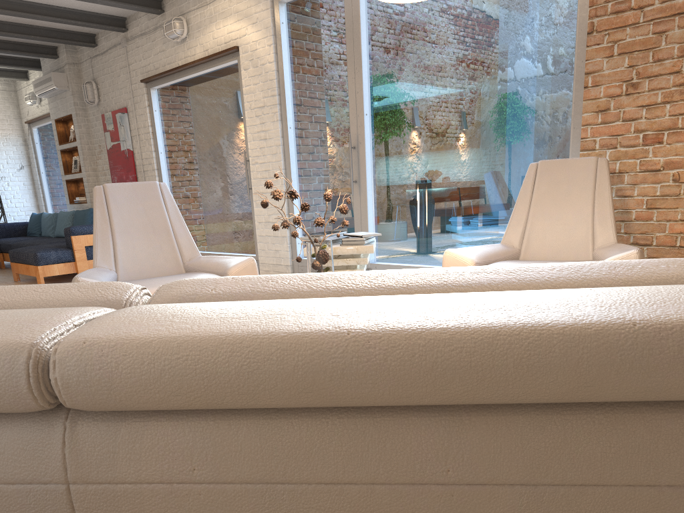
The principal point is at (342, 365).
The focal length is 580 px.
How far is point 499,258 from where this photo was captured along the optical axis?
3456 millimetres

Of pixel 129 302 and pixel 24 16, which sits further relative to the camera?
pixel 24 16

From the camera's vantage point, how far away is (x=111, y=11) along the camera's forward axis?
6876 millimetres

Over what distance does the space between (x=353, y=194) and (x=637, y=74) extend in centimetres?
242

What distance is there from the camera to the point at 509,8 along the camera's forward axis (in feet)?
12.9

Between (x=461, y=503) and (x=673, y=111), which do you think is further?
(x=673, y=111)

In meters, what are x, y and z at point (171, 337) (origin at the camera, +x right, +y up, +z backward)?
(-0.19, 0.03, -0.65)

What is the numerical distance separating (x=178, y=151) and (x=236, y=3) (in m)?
2.02

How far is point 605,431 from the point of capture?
64 cm

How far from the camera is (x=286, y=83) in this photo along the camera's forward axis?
18.2ft

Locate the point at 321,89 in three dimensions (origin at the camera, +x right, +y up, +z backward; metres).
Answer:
(-0.19, 2.51, -5.31)

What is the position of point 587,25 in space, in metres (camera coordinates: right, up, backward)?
(1.51, 2.09, -3.57)

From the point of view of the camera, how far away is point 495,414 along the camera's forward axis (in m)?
0.65

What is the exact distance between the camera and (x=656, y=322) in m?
0.60

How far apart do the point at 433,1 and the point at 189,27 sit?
3202mm

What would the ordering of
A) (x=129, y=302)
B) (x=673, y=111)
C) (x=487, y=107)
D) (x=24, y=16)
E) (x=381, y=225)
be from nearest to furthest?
1. (x=129, y=302)
2. (x=673, y=111)
3. (x=487, y=107)
4. (x=381, y=225)
5. (x=24, y=16)

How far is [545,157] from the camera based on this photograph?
401cm

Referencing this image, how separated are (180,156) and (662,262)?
7.24 metres

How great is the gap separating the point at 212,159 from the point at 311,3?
2.18 meters

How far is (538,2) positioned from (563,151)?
0.96 meters

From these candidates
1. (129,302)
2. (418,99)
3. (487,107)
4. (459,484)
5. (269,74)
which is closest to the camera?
(459,484)

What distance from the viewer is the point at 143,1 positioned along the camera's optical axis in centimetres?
641

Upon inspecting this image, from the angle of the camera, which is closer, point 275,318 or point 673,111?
point 275,318
